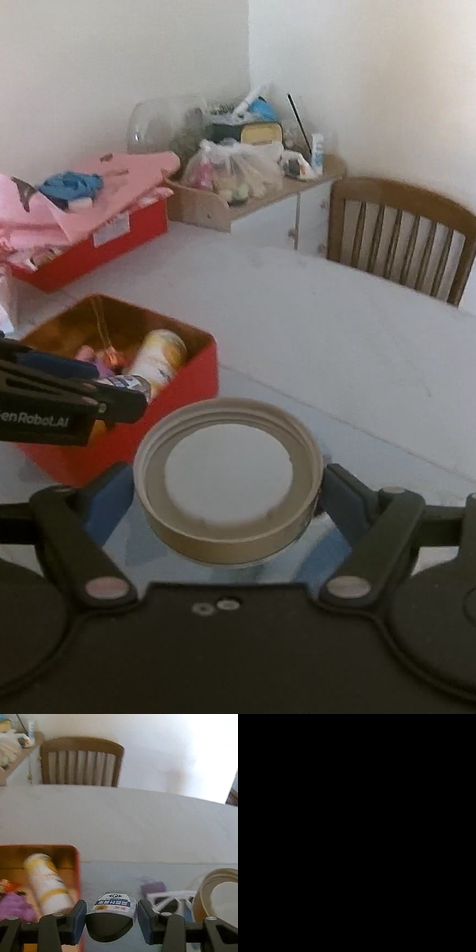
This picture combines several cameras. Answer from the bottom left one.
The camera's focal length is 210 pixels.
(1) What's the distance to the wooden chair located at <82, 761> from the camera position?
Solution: 111.1 centimeters
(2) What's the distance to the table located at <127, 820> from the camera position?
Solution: 48.2 centimeters
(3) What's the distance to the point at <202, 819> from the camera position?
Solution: 54.2 centimeters
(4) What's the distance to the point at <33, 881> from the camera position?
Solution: 25.4 centimeters
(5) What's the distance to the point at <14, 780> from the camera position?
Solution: 65.8 centimeters
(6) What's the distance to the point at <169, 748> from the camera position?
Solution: 116.3 centimeters
